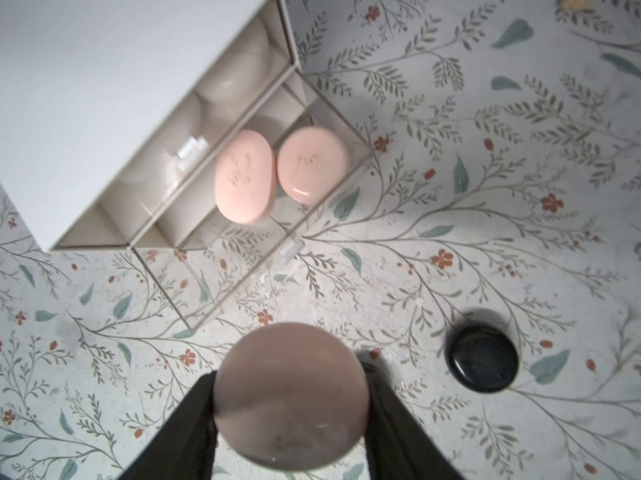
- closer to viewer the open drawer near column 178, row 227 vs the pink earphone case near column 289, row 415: The pink earphone case.
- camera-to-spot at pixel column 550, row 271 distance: 23.3cm.
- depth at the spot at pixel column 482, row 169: 23.9cm.
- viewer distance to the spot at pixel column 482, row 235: 23.8cm.
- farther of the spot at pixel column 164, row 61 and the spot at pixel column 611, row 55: The spot at pixel column 611, row 55.
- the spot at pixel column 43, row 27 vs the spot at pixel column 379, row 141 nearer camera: The spot at pixel column 43, row 27.
